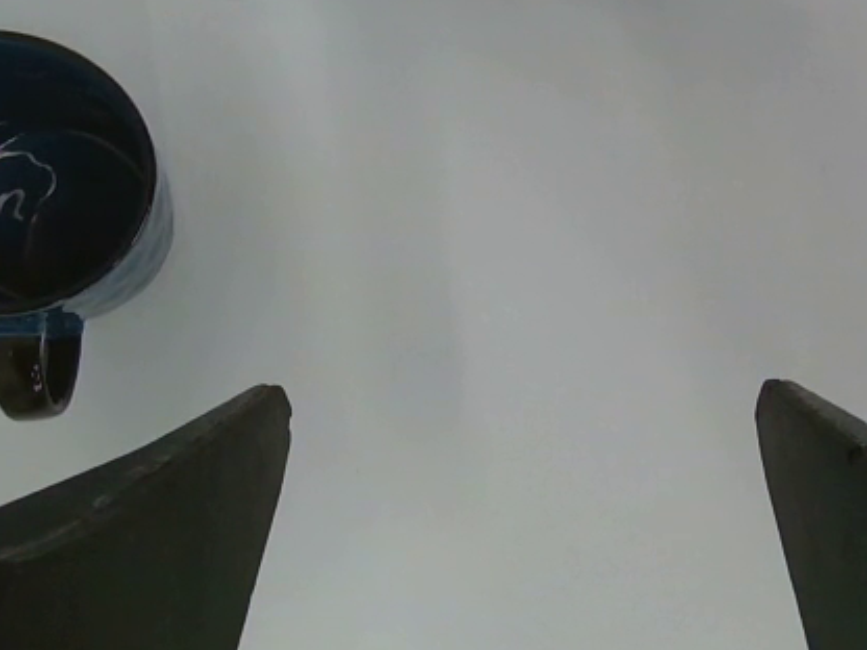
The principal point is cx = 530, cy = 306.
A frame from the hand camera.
Prompt: Give the vector from the gripper fingertips to the half-hidden navy mug in inches, in the camera frame with x right, y down, z forward.
Response: (-7.9, -2.6, 6.5)

